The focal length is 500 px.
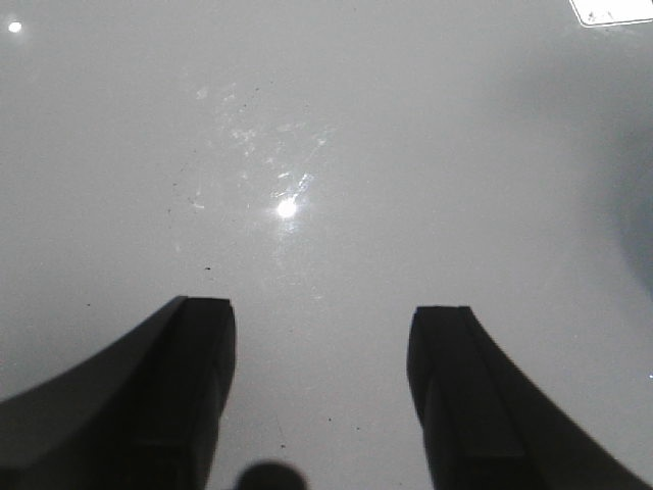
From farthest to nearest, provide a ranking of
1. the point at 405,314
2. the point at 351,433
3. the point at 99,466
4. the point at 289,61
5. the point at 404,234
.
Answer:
the point at 289,61, the point at 404,234, the point at 405,314, the point at 351,433, the point at 99,466

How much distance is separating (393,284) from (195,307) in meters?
0.205

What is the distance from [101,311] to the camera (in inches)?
11.99

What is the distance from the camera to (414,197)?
33.2 centimetres

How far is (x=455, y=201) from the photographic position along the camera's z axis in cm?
32.8

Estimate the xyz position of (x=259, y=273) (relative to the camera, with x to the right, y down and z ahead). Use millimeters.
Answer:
(-42, 32, 312)

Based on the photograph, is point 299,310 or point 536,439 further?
point 299,310

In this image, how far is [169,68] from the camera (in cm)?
39.9

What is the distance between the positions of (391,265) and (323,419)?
0.319 feet

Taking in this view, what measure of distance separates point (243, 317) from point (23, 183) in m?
0.190

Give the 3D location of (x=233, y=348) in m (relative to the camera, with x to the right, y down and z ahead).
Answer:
(-0.022, 0.029, 0.115)

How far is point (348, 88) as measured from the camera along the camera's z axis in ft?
1.246

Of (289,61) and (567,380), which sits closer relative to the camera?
(567,380)

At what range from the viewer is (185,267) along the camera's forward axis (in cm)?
31.5

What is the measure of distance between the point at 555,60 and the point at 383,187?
0.569 feet

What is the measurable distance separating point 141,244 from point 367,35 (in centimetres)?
23.9

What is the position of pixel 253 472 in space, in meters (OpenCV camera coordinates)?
(-0.038, 0.128, 0.260)

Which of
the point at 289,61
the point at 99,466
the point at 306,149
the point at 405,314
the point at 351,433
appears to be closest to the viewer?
the point at 99,466

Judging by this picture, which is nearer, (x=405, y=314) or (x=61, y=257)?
(x=405, y=314)

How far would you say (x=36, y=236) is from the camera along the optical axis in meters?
0.332

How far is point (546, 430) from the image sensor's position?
0.074 metres

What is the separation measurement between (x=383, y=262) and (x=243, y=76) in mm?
189

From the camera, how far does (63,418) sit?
0.226 ft
